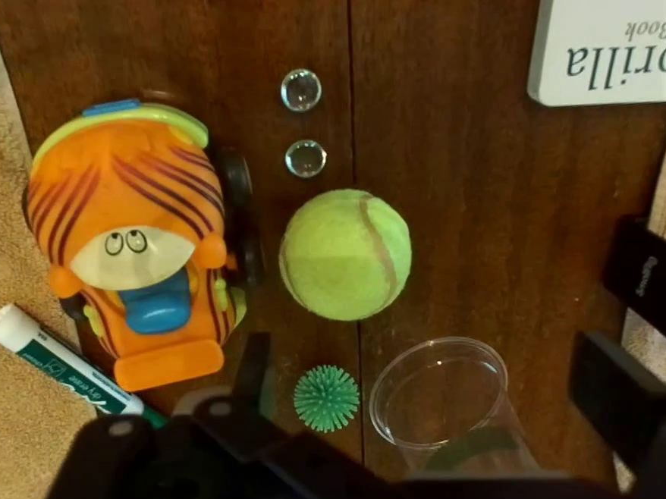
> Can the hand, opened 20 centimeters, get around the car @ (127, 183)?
Yes.
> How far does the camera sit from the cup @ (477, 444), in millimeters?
295 millimeters.
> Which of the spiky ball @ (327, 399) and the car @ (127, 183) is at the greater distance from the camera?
The spiky ball.
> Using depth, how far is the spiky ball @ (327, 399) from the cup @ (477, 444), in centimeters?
8.5 centimeters.
